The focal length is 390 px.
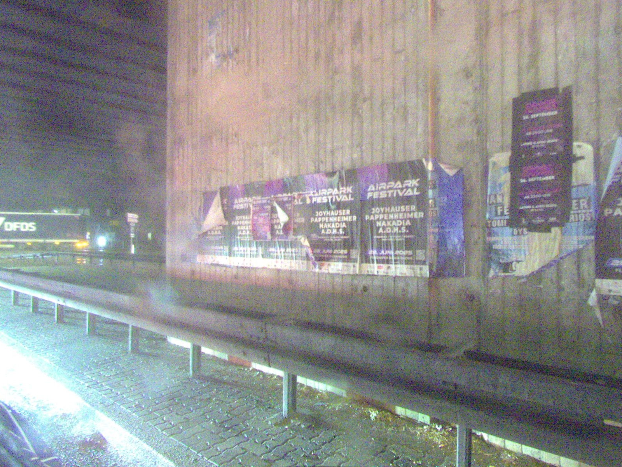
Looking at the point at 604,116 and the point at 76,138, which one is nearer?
the point at 604,116

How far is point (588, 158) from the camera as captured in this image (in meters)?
2.10

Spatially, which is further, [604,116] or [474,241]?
[474,241]

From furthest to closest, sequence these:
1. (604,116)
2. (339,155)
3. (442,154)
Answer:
(339,155), (442,154), (604,116)

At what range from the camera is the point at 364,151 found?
3.08 meters

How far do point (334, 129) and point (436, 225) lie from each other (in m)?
1.21

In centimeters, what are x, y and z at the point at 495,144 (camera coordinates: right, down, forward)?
(118, -55, 244)

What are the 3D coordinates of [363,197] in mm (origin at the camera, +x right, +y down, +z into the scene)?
(420, -282, 3065)

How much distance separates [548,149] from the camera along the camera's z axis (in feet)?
7.30

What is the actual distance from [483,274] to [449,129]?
0.99 m

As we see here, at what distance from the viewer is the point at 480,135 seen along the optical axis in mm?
2548

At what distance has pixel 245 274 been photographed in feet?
13.3

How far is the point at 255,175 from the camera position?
157 inches

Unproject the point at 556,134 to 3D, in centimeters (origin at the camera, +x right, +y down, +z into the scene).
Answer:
(143, -56, 221)

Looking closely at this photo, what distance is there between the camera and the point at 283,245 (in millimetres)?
3728

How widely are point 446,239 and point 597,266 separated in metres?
0.88

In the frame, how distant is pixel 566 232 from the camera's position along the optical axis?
217cm

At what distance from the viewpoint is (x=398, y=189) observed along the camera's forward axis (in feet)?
9.58

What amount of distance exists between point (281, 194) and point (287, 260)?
61cm

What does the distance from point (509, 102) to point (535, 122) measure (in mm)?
213

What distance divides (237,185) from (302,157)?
3.09 ft

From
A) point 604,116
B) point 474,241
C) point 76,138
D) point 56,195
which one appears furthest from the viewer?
point 56,195

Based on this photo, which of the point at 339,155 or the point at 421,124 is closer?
the point at 421,124
